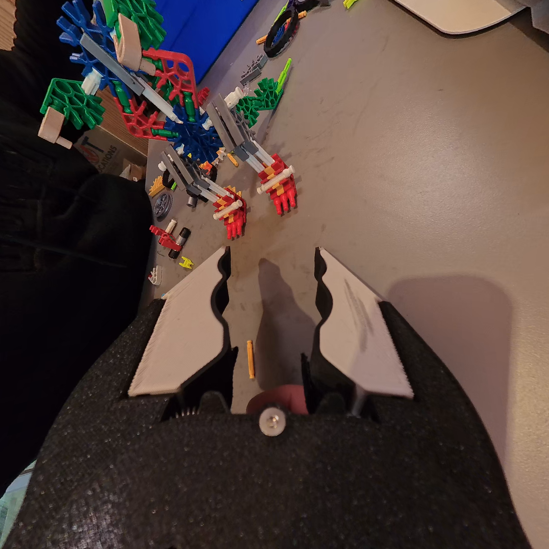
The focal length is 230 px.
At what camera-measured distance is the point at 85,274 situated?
0.806ft

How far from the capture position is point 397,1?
165 millimetres

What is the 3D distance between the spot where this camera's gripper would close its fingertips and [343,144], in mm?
94

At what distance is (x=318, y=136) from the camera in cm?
18.3

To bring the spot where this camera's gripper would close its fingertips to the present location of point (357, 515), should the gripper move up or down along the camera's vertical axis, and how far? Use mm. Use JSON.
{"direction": "down", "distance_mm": 56}

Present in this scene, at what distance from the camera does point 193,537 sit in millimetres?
37

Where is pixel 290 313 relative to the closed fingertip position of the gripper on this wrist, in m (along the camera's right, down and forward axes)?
(0.010, 0.042, 0.006)

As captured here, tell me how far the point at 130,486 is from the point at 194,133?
7.00 inches

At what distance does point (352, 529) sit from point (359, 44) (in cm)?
26.8

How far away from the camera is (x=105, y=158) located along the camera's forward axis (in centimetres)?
254.4

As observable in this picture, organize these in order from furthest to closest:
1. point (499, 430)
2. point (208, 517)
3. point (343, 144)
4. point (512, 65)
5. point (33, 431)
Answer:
point (33, 431) > point (343, 144) > point (512, 65) > point (499, 430) > point (208, 517)

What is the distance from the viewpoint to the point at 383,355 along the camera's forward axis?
0.233 feet

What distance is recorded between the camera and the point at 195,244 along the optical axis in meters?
0.25

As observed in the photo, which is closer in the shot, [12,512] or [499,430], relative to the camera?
[499,430]

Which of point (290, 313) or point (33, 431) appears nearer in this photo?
point (290, 313)

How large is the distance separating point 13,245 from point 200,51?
342mm

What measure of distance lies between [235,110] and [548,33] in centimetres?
15.7

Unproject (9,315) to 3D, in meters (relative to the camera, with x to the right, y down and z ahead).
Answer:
(-0.221, 0.034, 0.192)

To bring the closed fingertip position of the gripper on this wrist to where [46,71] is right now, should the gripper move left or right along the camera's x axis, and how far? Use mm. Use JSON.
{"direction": "left", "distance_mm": 308}

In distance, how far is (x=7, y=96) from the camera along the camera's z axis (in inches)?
11.53

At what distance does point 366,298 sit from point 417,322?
4.0 centimetres

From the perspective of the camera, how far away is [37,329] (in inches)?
8.17

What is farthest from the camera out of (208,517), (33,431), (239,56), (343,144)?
(239,56)

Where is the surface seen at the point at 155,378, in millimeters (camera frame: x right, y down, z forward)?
(-33, 29, 64)

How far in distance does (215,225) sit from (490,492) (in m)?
0.24

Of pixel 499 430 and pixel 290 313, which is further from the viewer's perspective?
pixel 290 313

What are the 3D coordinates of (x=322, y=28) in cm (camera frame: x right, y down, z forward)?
(4.4, -22.6, 21.2)
